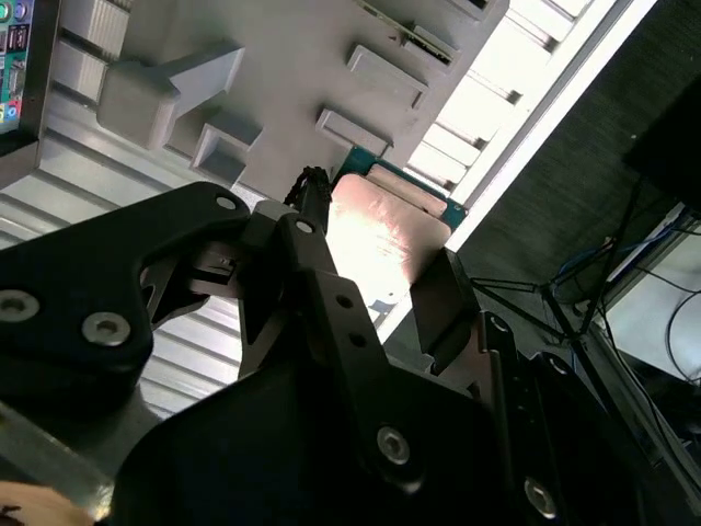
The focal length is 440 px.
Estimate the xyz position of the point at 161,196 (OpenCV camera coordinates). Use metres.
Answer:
(-0.043, -0.014, 0.098)

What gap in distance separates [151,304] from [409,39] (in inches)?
9.59

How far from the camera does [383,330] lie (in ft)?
1.41

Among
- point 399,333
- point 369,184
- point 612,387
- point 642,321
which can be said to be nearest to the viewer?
point 369,184

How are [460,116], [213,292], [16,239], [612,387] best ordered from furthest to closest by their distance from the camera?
[612,387], [16,239], [460,116], [213,292]

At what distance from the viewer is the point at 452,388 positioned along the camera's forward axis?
93 millimetres

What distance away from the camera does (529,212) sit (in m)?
1.27

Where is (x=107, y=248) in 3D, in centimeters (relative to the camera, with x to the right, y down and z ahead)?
(-4.4, -0.2, 7.8)

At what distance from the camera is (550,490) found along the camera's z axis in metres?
0.07

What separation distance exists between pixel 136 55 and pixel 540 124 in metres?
0.30

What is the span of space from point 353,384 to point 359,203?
81 mm

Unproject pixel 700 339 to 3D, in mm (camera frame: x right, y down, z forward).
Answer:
(1084, 246, 1324)

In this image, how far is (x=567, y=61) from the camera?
29.8 centimetres

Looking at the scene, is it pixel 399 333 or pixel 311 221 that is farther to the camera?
pixel 399 333

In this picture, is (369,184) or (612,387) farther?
(612,387)

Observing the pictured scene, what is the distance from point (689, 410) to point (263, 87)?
202.1cm

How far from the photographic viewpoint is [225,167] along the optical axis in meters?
0.32

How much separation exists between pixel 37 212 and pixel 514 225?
119.5 cm

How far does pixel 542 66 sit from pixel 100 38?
313 millimetres

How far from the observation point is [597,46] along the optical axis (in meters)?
0.29

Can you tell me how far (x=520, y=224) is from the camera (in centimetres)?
129.2

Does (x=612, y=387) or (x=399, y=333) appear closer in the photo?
(x=612, y=387)

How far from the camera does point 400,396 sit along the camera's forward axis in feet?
0.24
